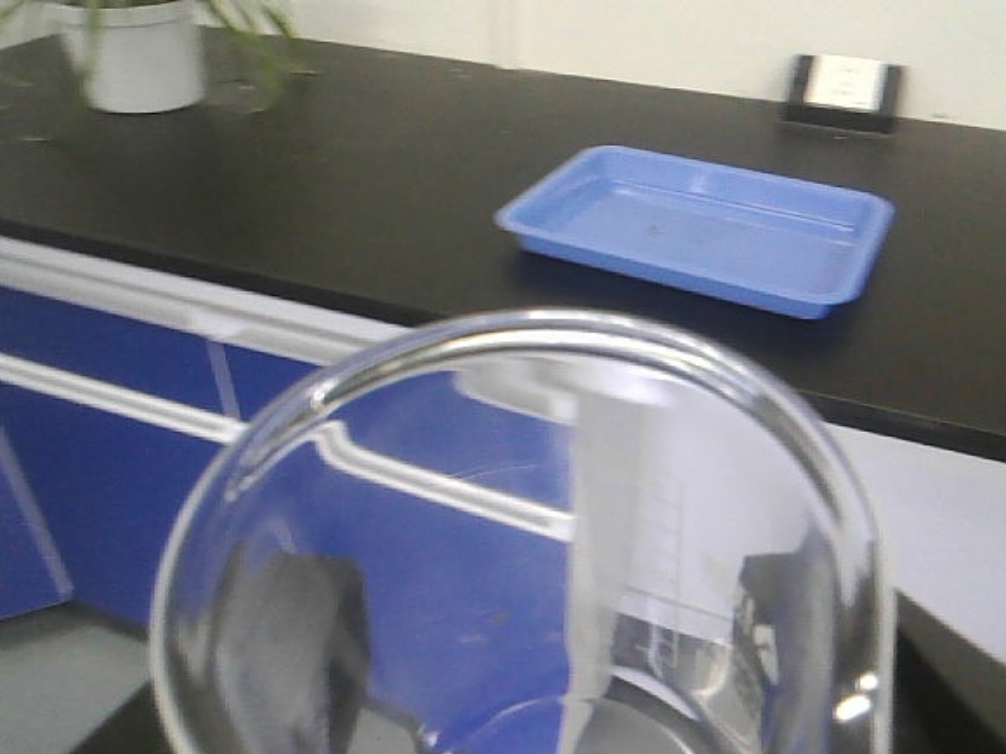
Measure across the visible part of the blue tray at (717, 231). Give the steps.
Real size ≈ 33.9 cm
Opposite edges: (522, 193), (873, 263)
Size in the image = √((873 − 522)² + (263 − 193)²) = 358 px
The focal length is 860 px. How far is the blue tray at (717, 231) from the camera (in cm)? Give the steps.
Depth = focal length × real size / size in the image = 860 × 33.9 / 358 = 81.4 cm
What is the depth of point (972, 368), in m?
0.689
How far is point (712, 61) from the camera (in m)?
1.270
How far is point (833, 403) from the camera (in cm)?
65.2
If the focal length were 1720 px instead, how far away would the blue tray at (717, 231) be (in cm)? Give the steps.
Depth = focal length × real size / size in the image = 1720 × 33.9 / 358 = 162.9 cm
